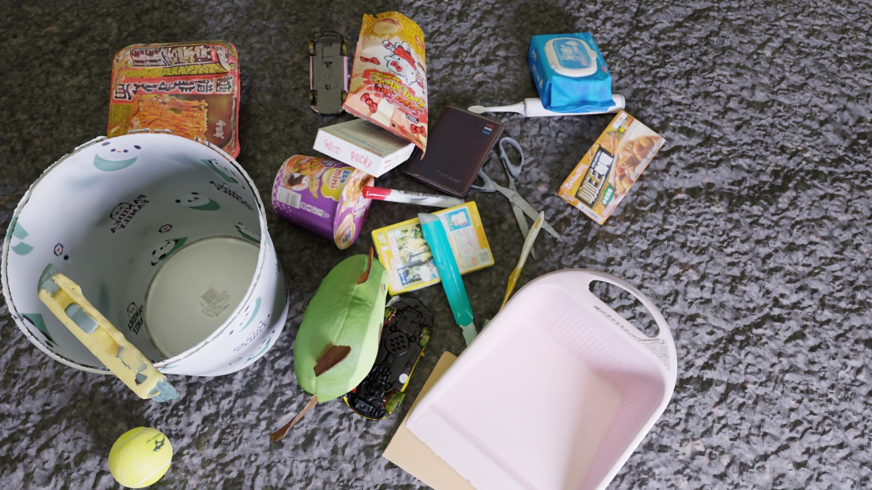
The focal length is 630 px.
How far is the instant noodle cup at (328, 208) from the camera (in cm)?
78.7
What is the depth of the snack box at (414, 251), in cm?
80.0
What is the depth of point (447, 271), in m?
0.768
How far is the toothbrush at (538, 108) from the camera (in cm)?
87.7
